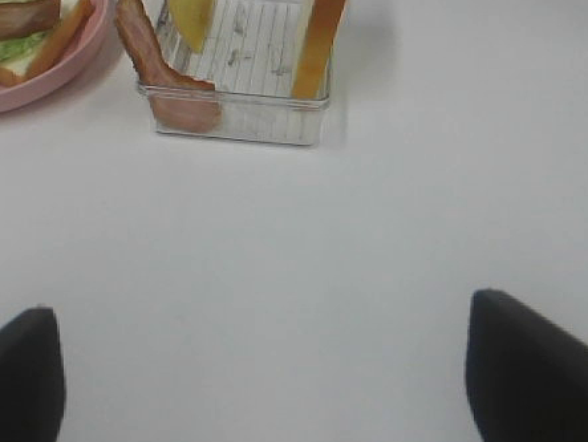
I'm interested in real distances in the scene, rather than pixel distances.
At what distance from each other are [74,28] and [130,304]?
25.5cm

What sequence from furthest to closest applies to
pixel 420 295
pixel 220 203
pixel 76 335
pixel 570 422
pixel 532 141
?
pixel 532 141
pixel 220 203
pixel 420 295
pixel 76 335
pixel 570 422

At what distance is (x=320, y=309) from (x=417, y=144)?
15.6 centimetres

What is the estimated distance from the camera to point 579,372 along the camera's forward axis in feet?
0.296

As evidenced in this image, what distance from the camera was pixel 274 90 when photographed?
0.508m

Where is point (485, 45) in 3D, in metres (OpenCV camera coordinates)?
(0.158, -0.145, 0.553)

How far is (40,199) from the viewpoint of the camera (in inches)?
17.11

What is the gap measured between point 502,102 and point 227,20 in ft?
0.767

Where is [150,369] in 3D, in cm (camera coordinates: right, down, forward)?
(-7.9, 8.2, 37.1)

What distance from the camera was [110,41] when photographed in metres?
0.533

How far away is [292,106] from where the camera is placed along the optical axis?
43.9 centimetres

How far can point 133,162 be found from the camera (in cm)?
45.8

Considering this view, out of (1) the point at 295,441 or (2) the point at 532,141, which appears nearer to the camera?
(1) the point at 295,441

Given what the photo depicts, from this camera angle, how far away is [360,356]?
38.4cm

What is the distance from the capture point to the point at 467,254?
1.408ft

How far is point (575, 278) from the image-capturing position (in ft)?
1.392

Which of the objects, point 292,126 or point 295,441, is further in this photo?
point 292,126

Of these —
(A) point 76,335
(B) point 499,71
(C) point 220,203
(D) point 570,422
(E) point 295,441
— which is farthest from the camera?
(B) point 499,71

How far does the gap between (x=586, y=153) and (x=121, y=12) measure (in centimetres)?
33.7

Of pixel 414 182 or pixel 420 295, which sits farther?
pixel 414 182

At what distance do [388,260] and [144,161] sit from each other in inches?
7.12

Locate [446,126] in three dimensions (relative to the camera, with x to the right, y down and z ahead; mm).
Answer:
(113, -70, 495)
